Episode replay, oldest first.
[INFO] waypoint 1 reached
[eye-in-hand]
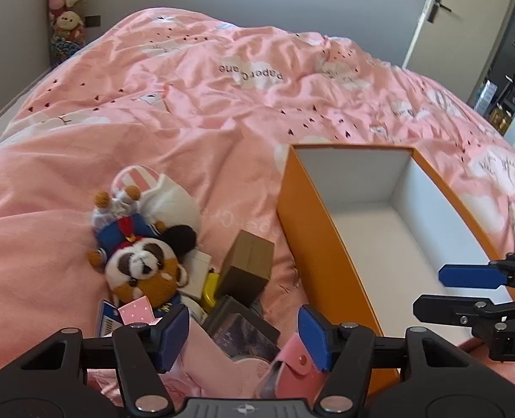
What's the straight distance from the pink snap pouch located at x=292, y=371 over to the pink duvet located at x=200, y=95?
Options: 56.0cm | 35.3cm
56.0cm
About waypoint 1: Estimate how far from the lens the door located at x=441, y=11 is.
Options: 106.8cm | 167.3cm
167.3cm
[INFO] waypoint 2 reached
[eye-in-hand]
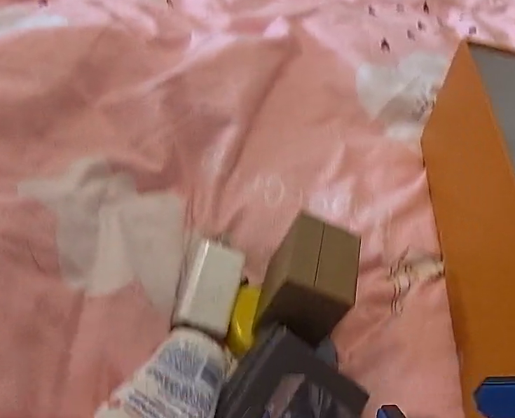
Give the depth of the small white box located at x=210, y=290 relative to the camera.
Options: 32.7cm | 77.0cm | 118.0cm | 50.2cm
32.7cm
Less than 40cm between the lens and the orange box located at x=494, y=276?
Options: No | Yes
Yes
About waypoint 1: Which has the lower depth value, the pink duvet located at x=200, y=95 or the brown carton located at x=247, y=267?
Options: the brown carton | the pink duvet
the brown carton
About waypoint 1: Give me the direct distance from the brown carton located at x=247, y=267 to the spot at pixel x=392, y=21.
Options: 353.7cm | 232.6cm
232.6cm
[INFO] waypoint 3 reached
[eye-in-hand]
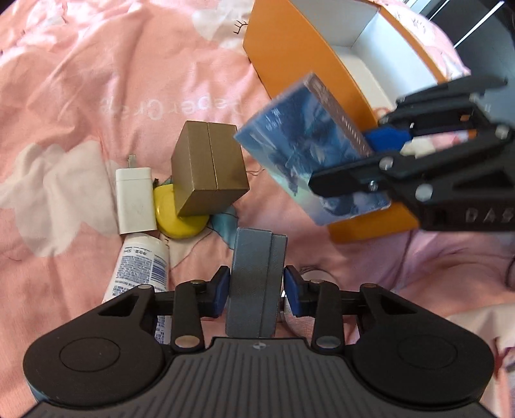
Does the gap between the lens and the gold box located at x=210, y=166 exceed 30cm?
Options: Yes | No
No
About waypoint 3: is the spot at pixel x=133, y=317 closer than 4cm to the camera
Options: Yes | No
No
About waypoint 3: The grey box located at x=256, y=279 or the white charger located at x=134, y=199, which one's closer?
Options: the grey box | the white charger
the grey box
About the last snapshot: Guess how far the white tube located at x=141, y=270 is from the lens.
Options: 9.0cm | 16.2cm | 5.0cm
16.2cm
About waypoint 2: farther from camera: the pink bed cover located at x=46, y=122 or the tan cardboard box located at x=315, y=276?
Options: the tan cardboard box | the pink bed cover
the pink bed cover
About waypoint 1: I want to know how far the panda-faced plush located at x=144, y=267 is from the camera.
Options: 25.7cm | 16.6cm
25.7cm
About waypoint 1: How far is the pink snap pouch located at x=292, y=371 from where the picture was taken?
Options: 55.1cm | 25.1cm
25.1cm
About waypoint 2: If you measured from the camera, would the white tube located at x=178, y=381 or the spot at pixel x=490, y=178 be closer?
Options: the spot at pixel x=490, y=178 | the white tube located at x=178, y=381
the white tube located at x=178, y=381
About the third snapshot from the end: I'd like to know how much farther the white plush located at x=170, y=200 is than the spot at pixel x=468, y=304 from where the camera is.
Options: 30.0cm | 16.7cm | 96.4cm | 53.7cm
16.7cm
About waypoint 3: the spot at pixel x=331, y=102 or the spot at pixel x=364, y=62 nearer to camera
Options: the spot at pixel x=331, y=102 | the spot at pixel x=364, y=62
the spot at pixel x=331, y=102
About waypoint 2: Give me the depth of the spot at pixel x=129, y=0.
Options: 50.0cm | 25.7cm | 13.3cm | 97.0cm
50.0cm
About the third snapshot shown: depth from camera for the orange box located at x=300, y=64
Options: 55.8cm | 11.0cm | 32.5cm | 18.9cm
18.9cm
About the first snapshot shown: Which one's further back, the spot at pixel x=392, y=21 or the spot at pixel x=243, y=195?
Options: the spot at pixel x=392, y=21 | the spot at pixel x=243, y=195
the spot at pixel x=392, y=21
